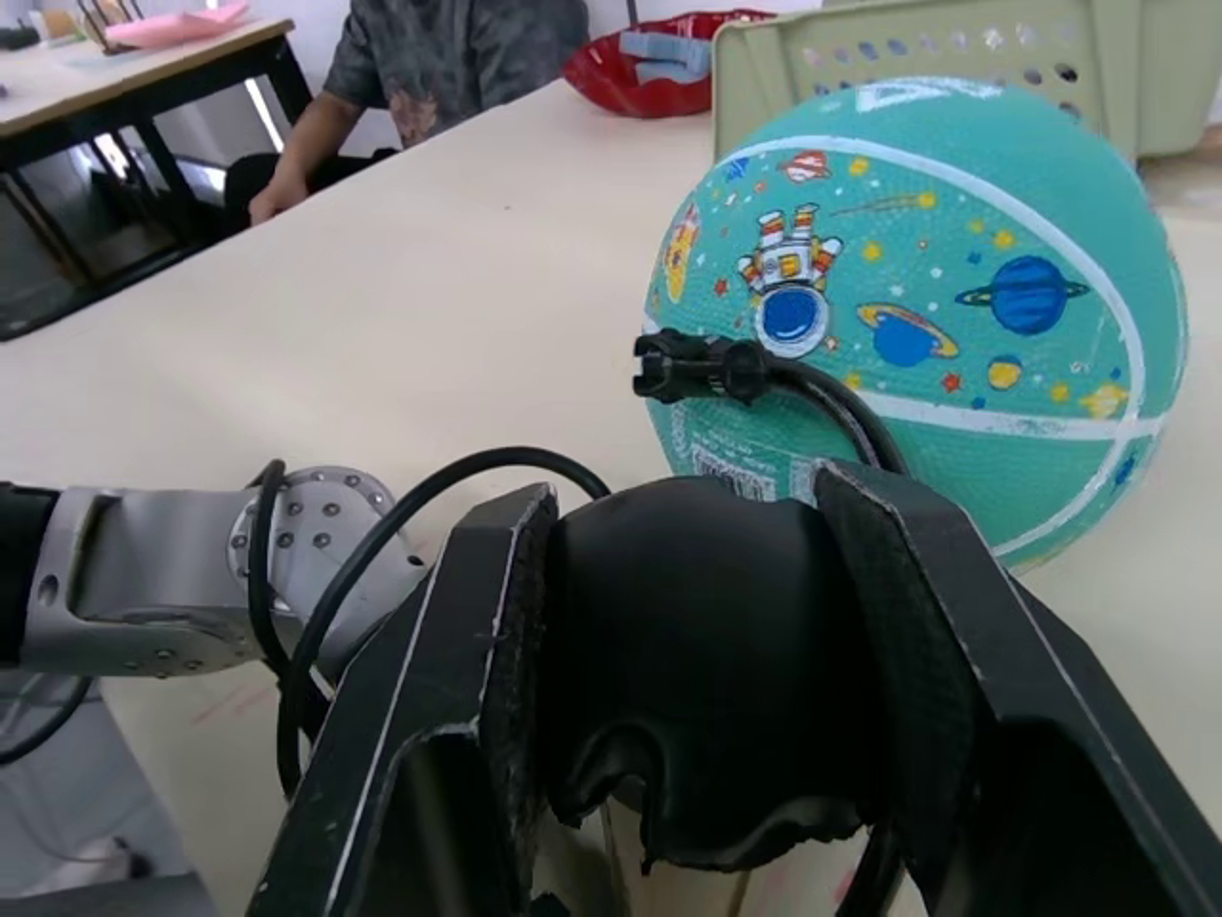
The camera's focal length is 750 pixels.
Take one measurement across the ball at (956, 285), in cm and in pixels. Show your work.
Real size ≈ 15.0 cm
Endpoints: (741, 146), (1163, 420)
Size in pixels = √((1163 - 741)² + (420 - 146)²) = 503 px
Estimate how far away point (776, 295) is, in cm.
21.1
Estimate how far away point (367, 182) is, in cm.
78.6
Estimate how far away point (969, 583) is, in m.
0.064
